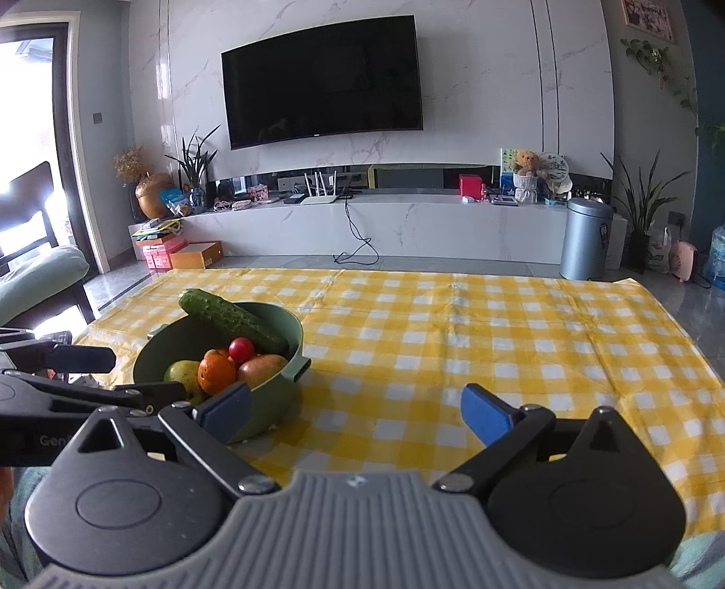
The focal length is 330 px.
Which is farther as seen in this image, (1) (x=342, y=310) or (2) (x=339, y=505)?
(1) (x=342, y=310)

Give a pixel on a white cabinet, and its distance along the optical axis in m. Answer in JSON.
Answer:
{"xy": [408, 227], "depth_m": 1.753}

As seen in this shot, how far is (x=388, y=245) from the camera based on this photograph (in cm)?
182.7

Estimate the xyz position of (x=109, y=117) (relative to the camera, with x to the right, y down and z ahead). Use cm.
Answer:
(-201.9, -153.2, 190.1)

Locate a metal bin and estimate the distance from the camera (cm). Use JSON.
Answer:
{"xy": [585, 238], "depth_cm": 130.6}

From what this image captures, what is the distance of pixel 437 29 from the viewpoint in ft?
4.547

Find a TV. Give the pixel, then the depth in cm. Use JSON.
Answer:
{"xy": [322, 79], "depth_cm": 159.5}

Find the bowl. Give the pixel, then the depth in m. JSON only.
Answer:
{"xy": [277, 399], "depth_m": 0.300}

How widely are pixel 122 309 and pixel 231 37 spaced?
6.744ft

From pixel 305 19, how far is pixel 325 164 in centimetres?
98.4

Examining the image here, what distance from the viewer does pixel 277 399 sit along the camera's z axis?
299 mm

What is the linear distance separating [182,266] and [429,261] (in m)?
1.534

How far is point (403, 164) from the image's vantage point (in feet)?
6.093

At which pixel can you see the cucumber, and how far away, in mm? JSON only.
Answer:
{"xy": [231, 320], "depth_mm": 369}

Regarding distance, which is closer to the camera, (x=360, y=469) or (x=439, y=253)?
(x=360, y=469)

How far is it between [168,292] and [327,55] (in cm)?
161.4

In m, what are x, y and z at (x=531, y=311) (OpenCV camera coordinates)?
(0.279, 0.009, 0.494)

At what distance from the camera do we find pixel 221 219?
6.571ft

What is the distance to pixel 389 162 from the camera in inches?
72.75

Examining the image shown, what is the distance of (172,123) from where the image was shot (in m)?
1.980

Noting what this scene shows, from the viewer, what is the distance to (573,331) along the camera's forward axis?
43.2cm

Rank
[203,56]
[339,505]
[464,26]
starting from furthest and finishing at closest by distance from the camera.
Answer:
[203,56], [464,26], [339,505]
